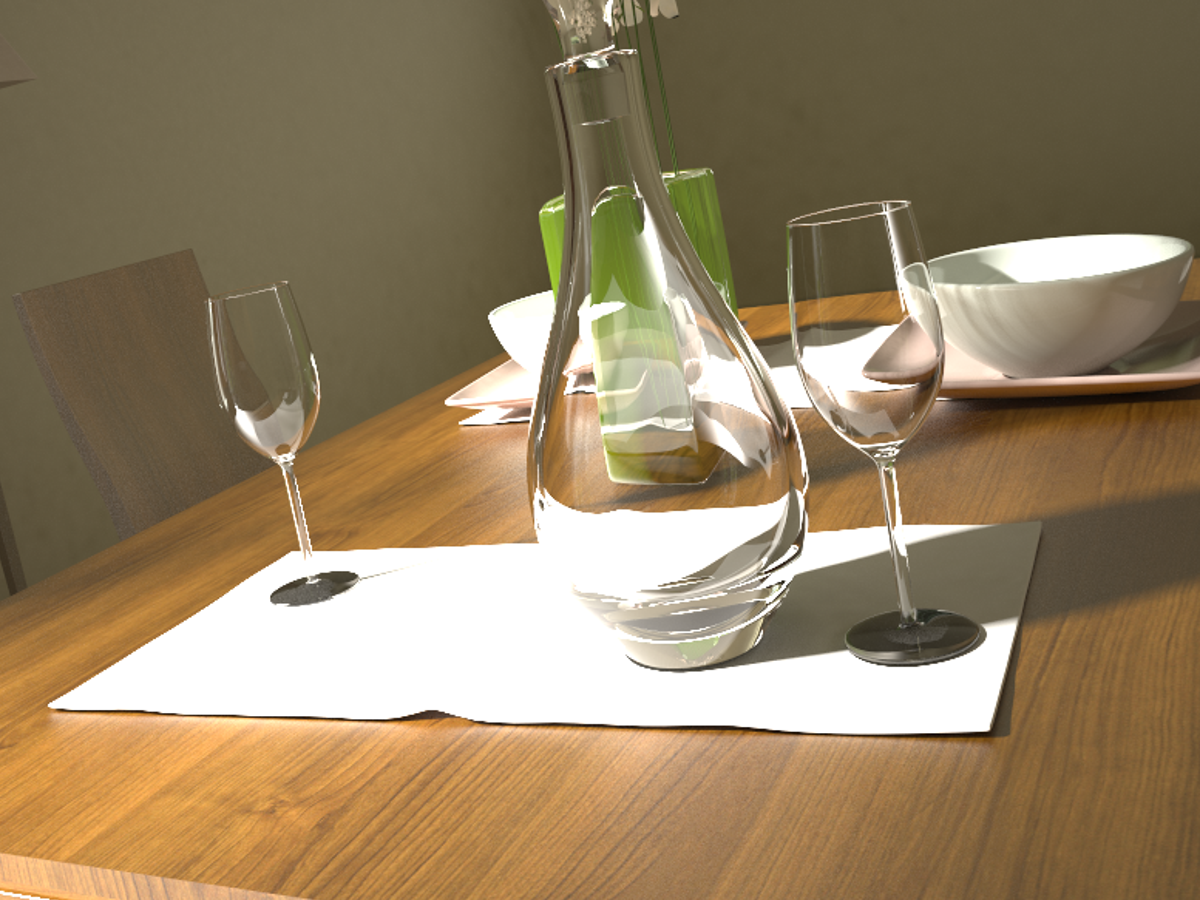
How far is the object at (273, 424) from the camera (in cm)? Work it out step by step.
Edge pixels: (246, 290), (316, 604)
Actual size: about 23.8 cm
Apparent size = sqrt((316 - 246)^2 + (604 - 290)^2) = 322 px
Focal length: about 1370 px
Distance = focal length * actual size / apparent size = 1370 * 23.8 / 322 = 101.3 cm
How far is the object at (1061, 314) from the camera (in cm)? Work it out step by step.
Edge pixels: (929, 271), (1193, 255)
Actual size: about 23.5 cm
Apparent size = sqrt((1193 - 929)^2 + (271 - 255)^2) = 264 px
Distance = focal length * actual size / apparent size = 1370 * 23.5 / 264 = 122.0 cm
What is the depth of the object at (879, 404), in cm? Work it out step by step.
Edge pixels: (850, 205), (914, 666)
Actual size: about 24.3 cm
Apparent size = sqrt((914 - 850)^2 + (666 - 205)^2) = 465 px
Distance = focal length * actual size / apparent size = 1370 * 24.3 / 465 = 71.6 cm
